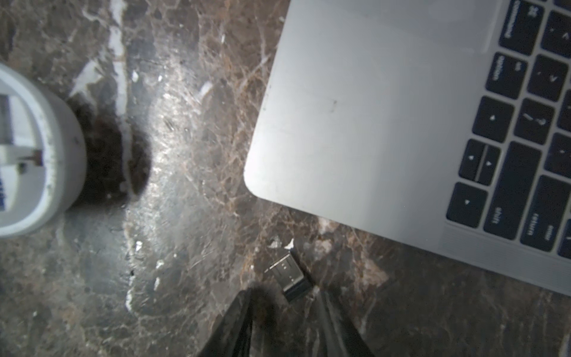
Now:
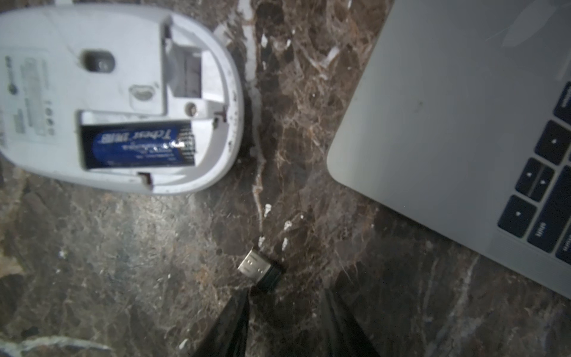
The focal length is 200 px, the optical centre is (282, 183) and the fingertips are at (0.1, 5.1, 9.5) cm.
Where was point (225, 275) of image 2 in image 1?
[93, 314]
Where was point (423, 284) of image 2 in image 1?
[311, 332]
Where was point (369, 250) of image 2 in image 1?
[249, 294]
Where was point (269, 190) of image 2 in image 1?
[140, 226]
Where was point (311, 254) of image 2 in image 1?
[185, 296]
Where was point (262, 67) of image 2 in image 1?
[133, 101]
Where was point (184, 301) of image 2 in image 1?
[50, 341]
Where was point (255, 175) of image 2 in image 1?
[125, 211]
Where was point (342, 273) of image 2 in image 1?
[219, 318]
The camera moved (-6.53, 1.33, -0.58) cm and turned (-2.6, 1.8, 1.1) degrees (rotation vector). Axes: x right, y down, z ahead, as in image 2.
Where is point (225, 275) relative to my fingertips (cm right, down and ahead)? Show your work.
Match in image 1: (93, 314)
Lens distortion: small
Corrected for the turn = (93, 314) rotated by (2.6, -1.8, -1.1) degrees = (89, 309)
Shift in x = 89 − 225 = -136 px
Pixels from centre = 89 − 282 = -193 px
Depth = (focal length × move right − pixels from centre × move ahead) ÷ shift = (200 × (-6.53) − (-193) × (-0.58)) ÷ (-136) = (-1306 − 111.94) ÷ (-136) = -1417.94 ÷ (-136) = 10.4 cm
Right of the camera ≈ -3.0 cm
Down from the camera ≈ 4.4 cm
Offset = (right, down, depth) − fingertips = (-3.0, 4.4, 10.4) − (0.1, 5.1, 9.5) = (-3.1, -0.7, 0.9) cm
Between the fingers? maybe
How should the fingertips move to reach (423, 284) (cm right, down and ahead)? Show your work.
Match in image 1: (311, 332)
Lens distortion: small
Corrected for the turn = (311, 332) rotated by (2.6, -1.8, -1.1) degrees = (306, 317)
Shift in x = 306 − 423 = -117 px
Pixels from centre = 306 − 282 = 24 px
Depth = (focal length × move right − pixels from centre × move ahead) ÷ shift = (200 × (-6.53) − 24 × (-0.58)) ÷ (-117) = (-1306 − (-13.92)) ÷ (-117) = -1292.08 ÷ (-117) = 11.0 cm
Right of the camera ≈ 7.7 cm
Down from the camera ≈ 5.2 cm
Offset = (right, down, depth) − fingertips = (7.7, 5.2, 11.0) − (0.1, 5.1, 9.5) = (7.6, 0.1, 1.5) cm
Between the fingers? no
